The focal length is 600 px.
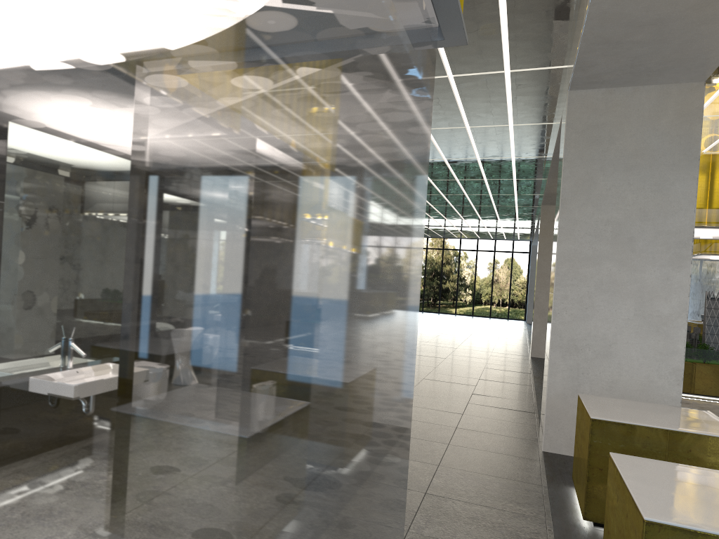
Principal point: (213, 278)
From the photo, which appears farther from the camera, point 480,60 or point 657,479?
point 480,60

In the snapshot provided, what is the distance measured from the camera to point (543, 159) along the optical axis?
1614 centimetres

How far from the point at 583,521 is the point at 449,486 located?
137 centimetres

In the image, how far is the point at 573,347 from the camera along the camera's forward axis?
878 cm

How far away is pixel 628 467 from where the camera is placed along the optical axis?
436 centimetres

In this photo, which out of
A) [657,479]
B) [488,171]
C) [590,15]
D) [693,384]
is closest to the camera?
[657,479]

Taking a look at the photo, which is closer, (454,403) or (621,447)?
(621,447)

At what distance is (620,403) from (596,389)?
1.96m

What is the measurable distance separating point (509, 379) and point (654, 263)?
26.3 feet

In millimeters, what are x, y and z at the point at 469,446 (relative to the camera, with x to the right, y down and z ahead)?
(3808, 2502, 8954)

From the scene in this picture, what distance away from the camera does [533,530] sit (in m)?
5.97

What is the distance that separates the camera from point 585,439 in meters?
6.33

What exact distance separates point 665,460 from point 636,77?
5.25m

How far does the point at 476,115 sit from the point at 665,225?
4.91m

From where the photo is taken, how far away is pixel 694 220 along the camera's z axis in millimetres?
8151

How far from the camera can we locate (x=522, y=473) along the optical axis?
7799 millimetres

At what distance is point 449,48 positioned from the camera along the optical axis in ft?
29.2

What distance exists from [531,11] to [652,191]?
3.13m

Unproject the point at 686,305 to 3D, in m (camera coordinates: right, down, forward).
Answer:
(6.45, 0.37, 8.18)

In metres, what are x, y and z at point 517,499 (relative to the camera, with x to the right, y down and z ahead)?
(3.45, 2.52, 6.83)

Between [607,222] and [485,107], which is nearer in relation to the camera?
[607,222]

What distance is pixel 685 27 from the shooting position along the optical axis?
6.52 metres

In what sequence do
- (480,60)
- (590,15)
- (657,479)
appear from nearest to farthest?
1. (657,479)
2. (590,15)
3. (480,60)
